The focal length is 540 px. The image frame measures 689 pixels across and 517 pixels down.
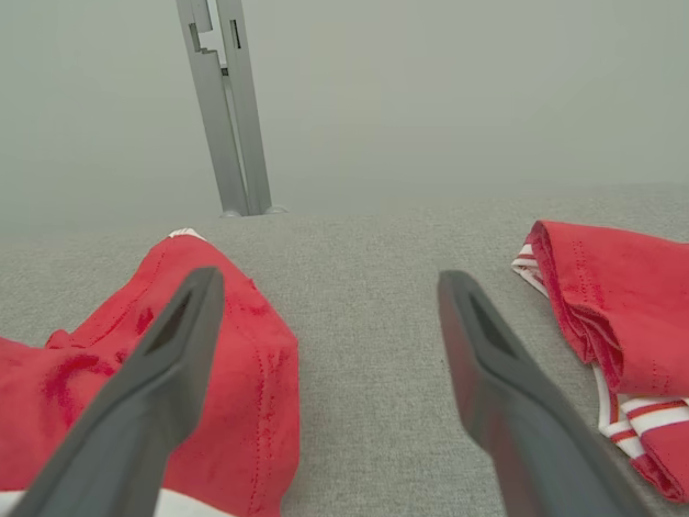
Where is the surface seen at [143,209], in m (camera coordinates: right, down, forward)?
(-0.301, -0.074, 0.793)

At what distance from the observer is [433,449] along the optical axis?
0.250m

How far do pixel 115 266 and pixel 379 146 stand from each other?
44.1 centimetres

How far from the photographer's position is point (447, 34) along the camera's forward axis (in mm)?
679

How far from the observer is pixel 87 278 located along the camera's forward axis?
395 millimetres

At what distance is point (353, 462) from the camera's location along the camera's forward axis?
245mm

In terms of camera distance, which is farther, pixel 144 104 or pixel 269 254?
pixel 144 104

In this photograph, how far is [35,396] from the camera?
0.617ft

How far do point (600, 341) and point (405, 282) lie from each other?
0.403ft

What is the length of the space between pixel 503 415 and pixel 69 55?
771mm

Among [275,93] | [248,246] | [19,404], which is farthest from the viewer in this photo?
[275,93]

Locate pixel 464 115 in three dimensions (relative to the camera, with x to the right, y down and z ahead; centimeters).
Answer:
(16.1, -19.2, 73.0)

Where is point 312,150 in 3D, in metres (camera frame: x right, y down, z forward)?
(-0.045, -0.151, 0.755)

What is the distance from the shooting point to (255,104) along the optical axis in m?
0.722

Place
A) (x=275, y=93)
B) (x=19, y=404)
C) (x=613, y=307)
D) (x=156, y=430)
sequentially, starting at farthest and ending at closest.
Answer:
(x=275, y=93), (x=613, y=307), (x=19, y=404), (x=156, y=430)

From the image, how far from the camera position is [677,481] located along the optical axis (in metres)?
0.215

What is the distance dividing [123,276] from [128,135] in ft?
1.363

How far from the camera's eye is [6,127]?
2.387 feet

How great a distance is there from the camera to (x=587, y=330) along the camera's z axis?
0.285 metres

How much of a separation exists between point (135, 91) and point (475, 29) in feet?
1.481

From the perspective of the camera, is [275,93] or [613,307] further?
[275,93]

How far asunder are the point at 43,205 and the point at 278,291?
23.77 inches

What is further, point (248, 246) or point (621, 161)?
point (621, 161)
